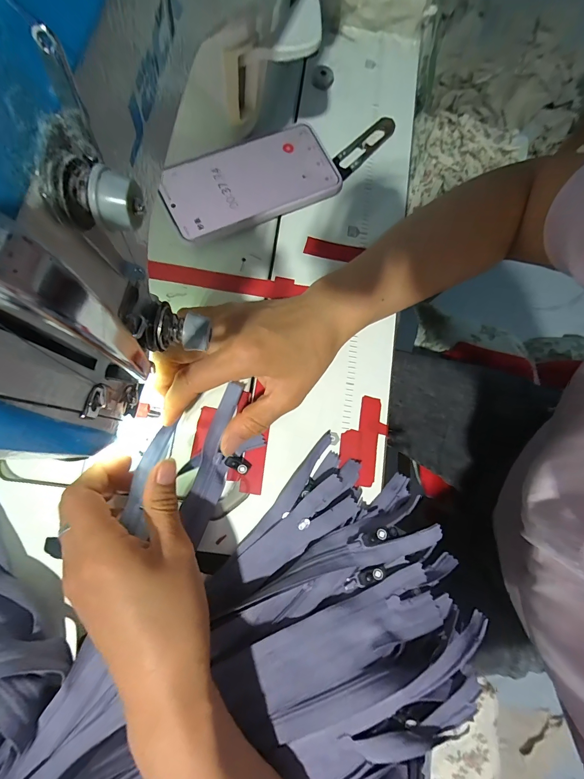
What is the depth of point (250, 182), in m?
0.291
